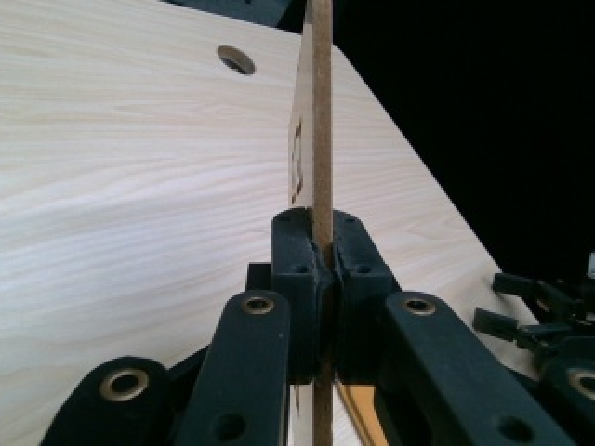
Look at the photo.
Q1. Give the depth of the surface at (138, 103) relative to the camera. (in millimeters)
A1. approx. 340 mm

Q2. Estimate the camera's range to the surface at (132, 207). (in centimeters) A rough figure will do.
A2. approx. 28 cm

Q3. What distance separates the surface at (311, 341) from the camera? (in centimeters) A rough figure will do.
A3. approx. 8 cm

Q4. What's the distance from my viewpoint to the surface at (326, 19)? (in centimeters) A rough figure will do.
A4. approx. 9 cm

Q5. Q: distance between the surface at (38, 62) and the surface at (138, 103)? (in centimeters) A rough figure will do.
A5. approx. 8 cm

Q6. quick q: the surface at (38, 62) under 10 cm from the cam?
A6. no

